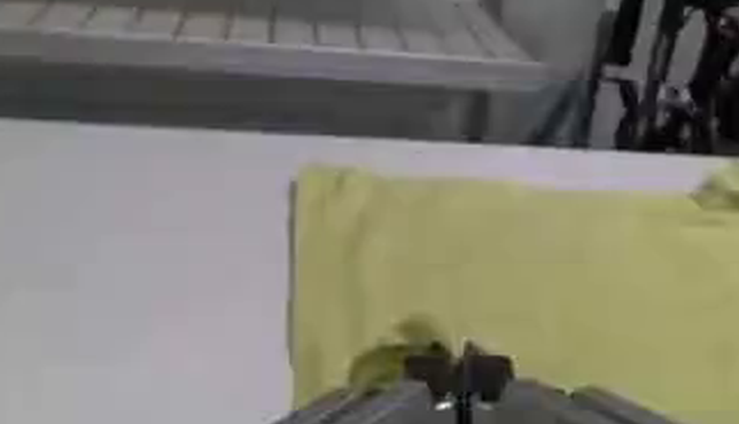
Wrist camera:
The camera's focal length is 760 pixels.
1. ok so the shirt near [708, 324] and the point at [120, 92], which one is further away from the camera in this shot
The point at [120, 92].
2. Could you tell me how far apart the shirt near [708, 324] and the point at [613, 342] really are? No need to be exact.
About 2 in.
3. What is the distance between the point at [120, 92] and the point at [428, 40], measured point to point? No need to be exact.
About 21 in.
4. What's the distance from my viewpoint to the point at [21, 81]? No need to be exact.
About 49 in.
